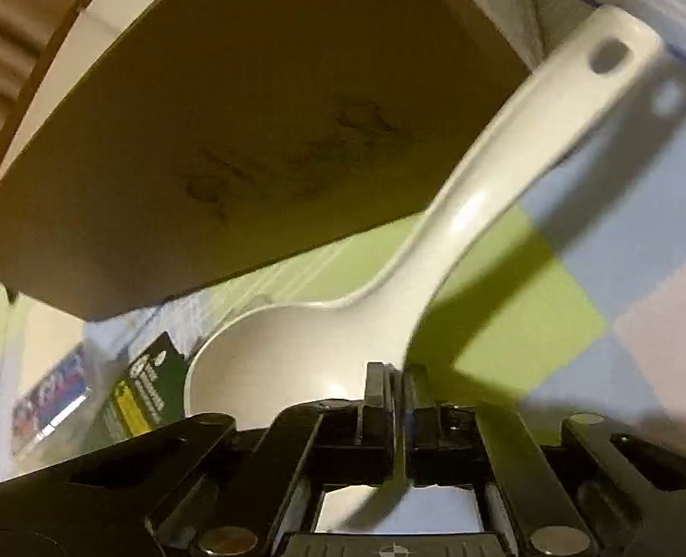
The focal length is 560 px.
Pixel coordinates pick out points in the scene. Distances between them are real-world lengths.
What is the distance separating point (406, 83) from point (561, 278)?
0.072 metres

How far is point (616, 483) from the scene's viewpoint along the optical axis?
6.4cm

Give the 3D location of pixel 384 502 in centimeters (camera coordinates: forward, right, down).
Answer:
(15.1, 1.1, 6.3)

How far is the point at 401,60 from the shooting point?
142 millimetres

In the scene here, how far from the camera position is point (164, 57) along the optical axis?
14.5 centimetres

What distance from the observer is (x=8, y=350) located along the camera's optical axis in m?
0.523

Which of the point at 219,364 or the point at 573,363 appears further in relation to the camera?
the point at 219,364

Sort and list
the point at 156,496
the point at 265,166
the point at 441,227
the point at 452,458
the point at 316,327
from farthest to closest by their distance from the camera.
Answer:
the point at 265,166
the point at 316,327
the point at 441,227
the point at 452,458
the point at 156,496

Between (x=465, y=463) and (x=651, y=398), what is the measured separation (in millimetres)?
66

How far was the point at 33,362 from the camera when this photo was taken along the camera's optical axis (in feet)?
1.443

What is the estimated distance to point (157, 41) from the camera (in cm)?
13.9

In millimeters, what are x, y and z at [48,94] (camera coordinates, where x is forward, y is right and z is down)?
(377, -228, -135)

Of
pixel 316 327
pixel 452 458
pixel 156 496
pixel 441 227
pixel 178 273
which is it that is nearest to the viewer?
pixel 156 496

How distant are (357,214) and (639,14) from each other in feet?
0.434

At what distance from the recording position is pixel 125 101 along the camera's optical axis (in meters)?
0.162

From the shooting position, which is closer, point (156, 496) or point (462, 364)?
point (156, 496)

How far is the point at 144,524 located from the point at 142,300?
0.281 meters

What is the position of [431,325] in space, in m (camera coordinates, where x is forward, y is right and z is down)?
(0.186, 0.029, 0.016)

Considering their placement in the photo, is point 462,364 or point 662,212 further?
point 462,364

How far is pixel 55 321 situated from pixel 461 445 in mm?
426

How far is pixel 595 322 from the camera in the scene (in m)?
0.146

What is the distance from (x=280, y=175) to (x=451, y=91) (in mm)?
70

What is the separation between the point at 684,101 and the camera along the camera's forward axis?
14.8 centimetres
